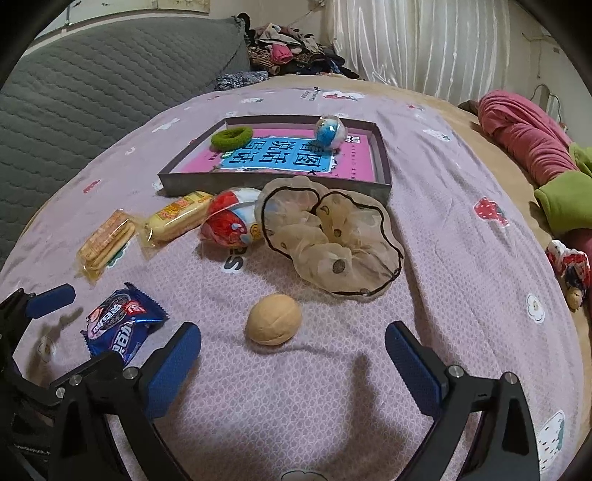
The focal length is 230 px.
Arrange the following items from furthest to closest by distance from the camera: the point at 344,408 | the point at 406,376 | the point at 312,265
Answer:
the point at 312,265
the point at 344,408
the point at 406,376

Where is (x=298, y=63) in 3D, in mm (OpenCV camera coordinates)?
(37, -1500, 1260)

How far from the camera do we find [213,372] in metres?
0.12

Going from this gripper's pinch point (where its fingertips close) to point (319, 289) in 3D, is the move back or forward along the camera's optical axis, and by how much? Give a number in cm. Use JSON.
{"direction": "forward", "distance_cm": 3.4}

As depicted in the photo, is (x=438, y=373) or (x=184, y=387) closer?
(x=438, y=373)

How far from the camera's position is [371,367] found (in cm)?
12.4

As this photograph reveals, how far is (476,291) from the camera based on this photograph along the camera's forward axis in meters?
0.15

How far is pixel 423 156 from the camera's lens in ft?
1.06

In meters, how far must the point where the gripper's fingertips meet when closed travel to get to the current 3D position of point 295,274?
0.05

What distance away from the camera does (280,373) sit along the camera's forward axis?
0.12 metres

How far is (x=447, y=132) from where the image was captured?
427mm

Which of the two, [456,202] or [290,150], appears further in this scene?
[290,150]

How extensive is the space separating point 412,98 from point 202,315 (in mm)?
1228

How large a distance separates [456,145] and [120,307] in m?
0.64

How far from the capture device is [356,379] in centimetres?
12.0

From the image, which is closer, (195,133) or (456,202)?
(456,202)

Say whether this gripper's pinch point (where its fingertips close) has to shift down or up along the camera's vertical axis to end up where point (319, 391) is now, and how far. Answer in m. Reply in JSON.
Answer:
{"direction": "down", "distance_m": 0.041}

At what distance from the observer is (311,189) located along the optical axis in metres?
0.16

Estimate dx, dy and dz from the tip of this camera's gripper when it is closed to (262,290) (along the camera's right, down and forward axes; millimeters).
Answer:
(-24, -13, 35)

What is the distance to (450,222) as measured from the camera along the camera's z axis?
0.696 feet

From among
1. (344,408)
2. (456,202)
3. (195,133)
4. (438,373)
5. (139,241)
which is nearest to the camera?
(438,373)

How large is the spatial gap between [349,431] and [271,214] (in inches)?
5.72

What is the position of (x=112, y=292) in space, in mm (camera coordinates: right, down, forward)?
(-176, 33, 166)

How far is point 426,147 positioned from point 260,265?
15.59 inches

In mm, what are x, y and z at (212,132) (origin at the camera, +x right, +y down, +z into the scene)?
(-156, -242, 368)

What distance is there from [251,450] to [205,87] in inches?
53.24

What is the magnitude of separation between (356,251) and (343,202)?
0.126 feet
